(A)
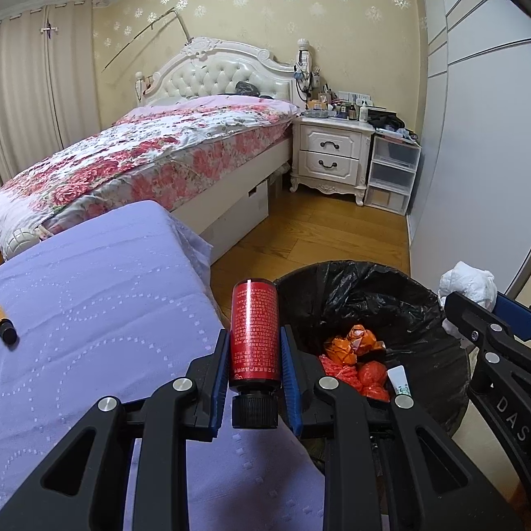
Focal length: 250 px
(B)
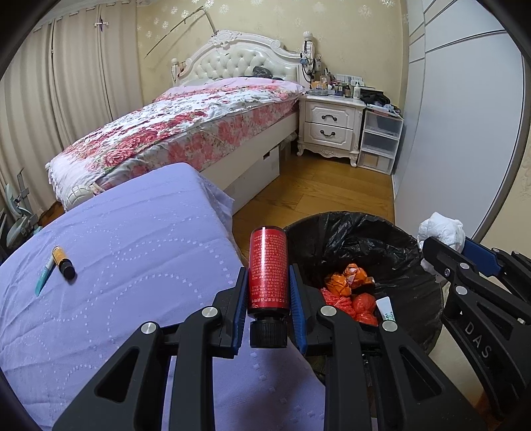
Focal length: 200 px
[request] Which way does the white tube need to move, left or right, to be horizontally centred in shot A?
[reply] left
